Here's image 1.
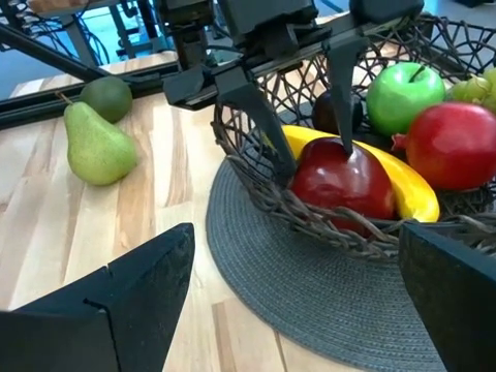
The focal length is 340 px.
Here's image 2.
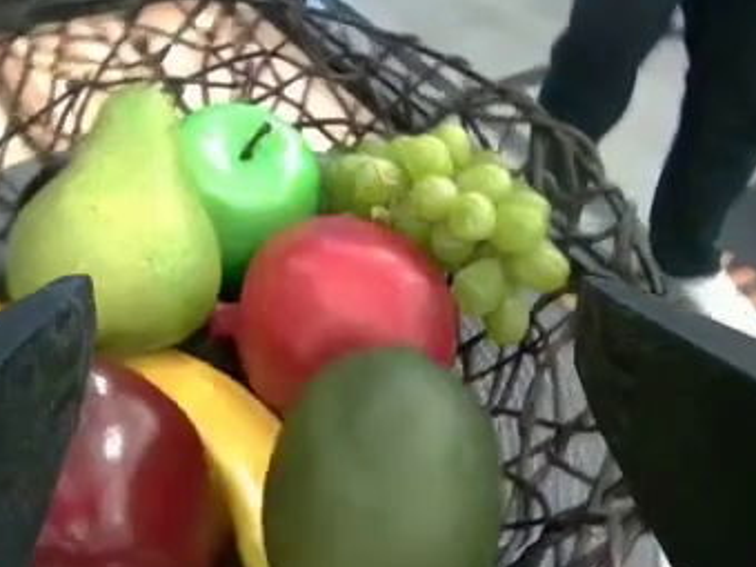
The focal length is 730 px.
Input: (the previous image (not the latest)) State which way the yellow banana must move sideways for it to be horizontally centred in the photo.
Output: left
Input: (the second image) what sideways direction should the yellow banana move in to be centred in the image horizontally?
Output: right
